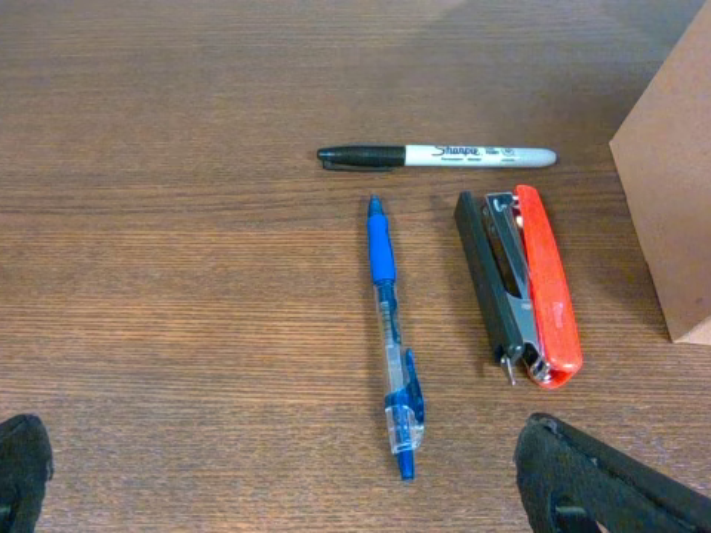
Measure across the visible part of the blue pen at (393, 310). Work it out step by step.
True size: about 12.8 cm
Endpoints: (384, 215), (411, 479)
Size in pixels = sqrt((411 - 384)^2 + (479 - 215)^2) = 265 px
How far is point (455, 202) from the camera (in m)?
0.269
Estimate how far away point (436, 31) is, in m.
0.365
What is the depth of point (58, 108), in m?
0.331
